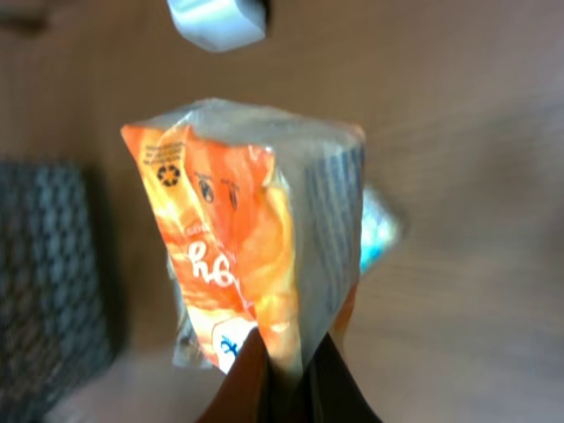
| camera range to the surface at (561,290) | 26.2 cm. |
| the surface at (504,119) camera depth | 27.4 cm. |
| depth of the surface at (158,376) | 61.0 cm. |
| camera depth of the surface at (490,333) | 29.5 cm. |
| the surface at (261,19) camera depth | 38.8 cm. |
